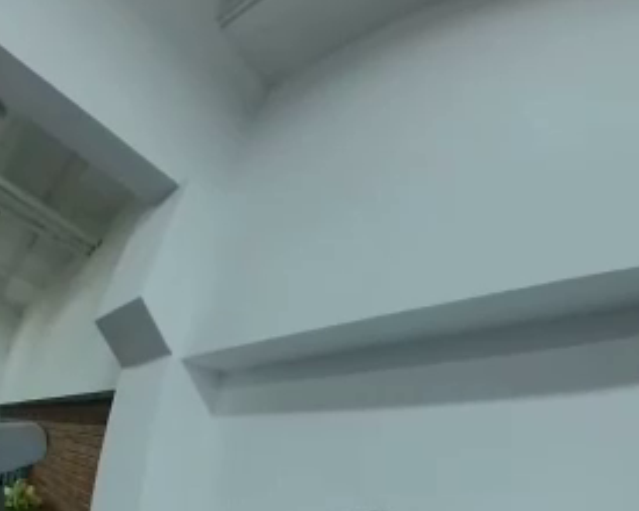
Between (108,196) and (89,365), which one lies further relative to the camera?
(108,196)

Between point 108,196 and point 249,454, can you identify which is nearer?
point 249,454

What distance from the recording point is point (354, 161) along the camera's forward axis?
3.405 feet

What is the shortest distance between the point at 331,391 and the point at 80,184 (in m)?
3.139

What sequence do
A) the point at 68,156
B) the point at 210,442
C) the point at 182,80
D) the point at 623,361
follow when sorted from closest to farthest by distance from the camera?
the point at 623,361
the point at 210,442
the point at 182,80
the point at 68,156

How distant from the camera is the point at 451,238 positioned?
2.191 ft

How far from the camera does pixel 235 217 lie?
130.5 centimetres

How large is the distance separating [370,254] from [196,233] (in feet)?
2.396

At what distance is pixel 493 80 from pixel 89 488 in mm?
2320

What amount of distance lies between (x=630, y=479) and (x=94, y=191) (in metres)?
3.714

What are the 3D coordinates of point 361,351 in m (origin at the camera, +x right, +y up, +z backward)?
(0.101, -0.235, -0.833)

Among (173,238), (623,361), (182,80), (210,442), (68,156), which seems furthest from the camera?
(68,156)

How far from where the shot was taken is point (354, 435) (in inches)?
28.14

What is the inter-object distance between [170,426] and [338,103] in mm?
1259

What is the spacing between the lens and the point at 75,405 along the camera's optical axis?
73.84 inches

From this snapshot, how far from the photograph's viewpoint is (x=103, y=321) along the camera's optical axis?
118.2cm

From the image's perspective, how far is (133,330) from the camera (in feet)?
3.606

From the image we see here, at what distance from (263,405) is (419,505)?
1.745ft

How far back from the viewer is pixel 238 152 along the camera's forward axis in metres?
1.686

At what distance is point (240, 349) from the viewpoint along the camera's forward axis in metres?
0.909

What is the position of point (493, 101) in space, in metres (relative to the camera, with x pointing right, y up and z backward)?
(0.433, 0.419, -0.840)

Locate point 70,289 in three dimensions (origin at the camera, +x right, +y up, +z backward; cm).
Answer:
(-222.6, -20.6, -287.9)

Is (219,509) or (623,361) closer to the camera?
(623,361)
